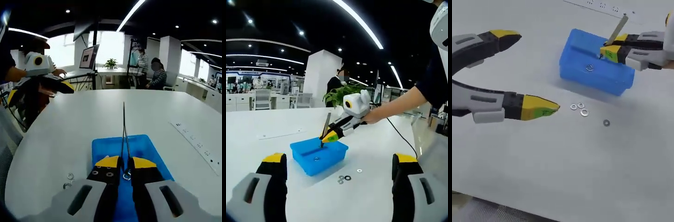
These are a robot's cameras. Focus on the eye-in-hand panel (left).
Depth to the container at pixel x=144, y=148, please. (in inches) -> about 7.9 inches
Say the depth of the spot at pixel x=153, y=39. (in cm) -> about 335.6 centimetres
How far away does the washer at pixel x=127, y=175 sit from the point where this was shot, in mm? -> about 163 millimetres
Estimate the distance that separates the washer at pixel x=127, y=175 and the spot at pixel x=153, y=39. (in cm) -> about 507.6 centimetres
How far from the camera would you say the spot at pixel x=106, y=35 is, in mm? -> about 3311 millimetres
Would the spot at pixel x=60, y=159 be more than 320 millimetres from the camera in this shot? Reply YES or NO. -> NO
